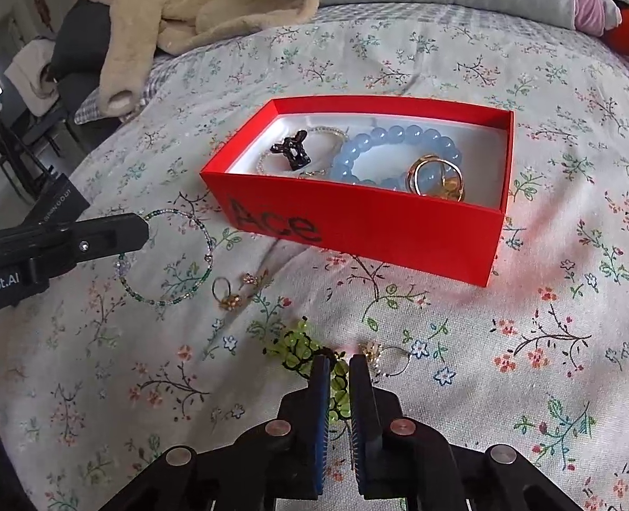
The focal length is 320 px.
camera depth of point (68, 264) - 112 mm
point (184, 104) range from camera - 466 mm
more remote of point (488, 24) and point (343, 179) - point (488, 24)
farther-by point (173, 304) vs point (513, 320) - 74 mm
